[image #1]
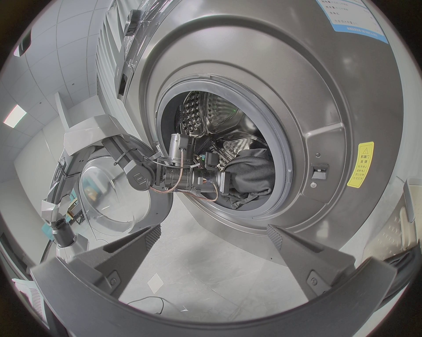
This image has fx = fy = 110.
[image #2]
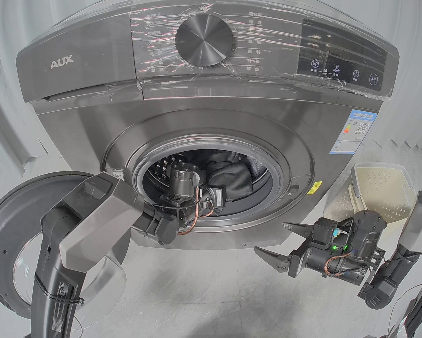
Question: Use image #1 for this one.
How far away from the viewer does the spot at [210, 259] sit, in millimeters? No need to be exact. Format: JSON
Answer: {"estimate_mm": 459}

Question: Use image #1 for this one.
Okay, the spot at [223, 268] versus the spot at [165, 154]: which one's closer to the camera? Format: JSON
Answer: {"estimate": "spot at [165, 154]"}

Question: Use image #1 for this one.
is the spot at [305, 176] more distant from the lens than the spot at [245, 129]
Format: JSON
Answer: {"estimate": false}

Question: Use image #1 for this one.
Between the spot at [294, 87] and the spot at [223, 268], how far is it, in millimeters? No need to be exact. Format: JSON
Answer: {"estimate_mm": 612}

